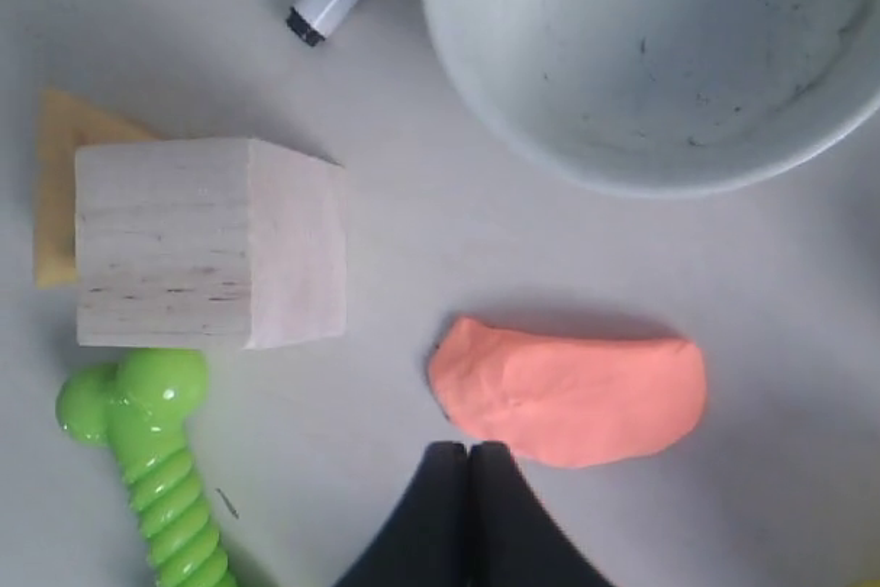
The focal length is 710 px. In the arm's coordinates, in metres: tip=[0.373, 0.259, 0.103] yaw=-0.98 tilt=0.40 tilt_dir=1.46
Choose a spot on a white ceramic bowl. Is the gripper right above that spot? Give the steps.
White ceramic bowl: pixel (638, 151)
Going straight down, the gripper lands at: (570, 368)
Error right in the picture ≈ 0.019 m
Error up in the picture ≈ 0.068 m
Picture right, in the arm's axes = (cos(yaw), sin(yaw)) = (cos(-0.98), sin(-0.98)) = (0.557, -0.830)
Picture up, in the arm's axes = (-sin(yaw), cos(yaw)) = (0.830, 0.557)
Move = error right × picture right + error up × picture up = 0.019 × (0.557, -0.830) + 0.068 × (0.830, 0.557) = (0.067, 0.022) m
Goal = tip + move = (0.373, 0.259) + (0.067, 0.022) = (0.440, 0.281) m
Distance to move = √(0.067² + 0.022²) = 0.071 m
Lined up (within 0.02 m)? 0.071 ≥ 0.02, so no
